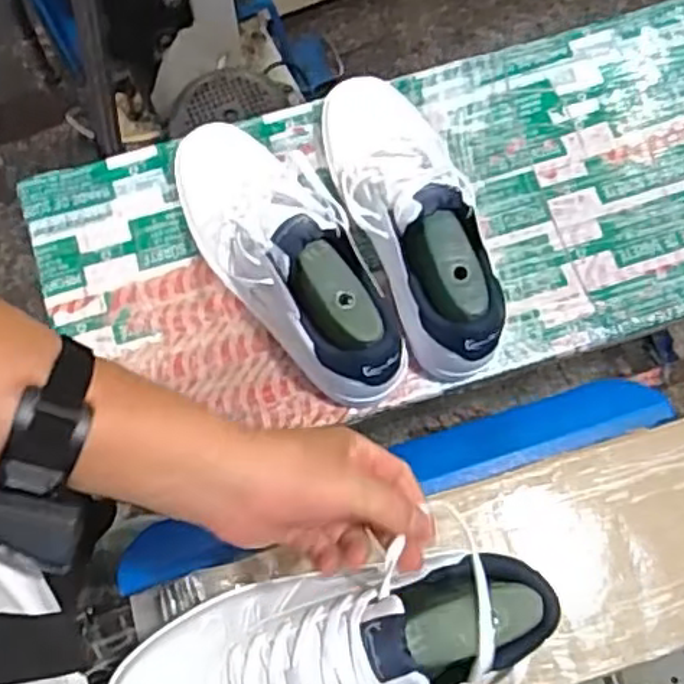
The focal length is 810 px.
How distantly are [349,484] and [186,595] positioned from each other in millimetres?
209

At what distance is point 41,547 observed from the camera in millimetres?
400

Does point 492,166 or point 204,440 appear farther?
point 492,166

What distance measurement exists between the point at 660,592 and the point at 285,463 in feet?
1.11

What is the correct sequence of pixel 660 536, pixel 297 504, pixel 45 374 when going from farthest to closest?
pixel 660 536, pixel 297 504, pixel 45 374

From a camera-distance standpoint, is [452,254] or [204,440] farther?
[452,254]

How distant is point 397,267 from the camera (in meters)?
0.66

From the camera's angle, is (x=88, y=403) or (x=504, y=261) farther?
(x=504, y=261)

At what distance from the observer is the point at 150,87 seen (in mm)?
1183

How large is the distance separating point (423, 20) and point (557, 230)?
981 millimetres

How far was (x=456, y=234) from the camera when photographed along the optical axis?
63.9 centimetres

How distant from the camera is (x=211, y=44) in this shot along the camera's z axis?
44.40 inches

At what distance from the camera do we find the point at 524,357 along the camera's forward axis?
739mm

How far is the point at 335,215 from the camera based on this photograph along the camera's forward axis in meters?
0.65

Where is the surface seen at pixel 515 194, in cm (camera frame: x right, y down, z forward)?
(16.6, -14.1, 77.9)

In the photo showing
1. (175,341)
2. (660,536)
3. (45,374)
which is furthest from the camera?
(175,341)

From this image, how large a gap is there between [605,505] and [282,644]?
0.28 metres

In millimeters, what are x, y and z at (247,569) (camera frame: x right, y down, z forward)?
(-72, 172, 606)

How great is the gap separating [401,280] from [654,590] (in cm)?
30.7

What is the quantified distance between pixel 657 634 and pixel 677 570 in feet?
0.17

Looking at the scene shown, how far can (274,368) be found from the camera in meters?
0.73

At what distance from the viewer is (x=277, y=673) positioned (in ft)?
1.62

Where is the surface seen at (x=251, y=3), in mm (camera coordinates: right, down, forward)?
(-145, -541, 1300)
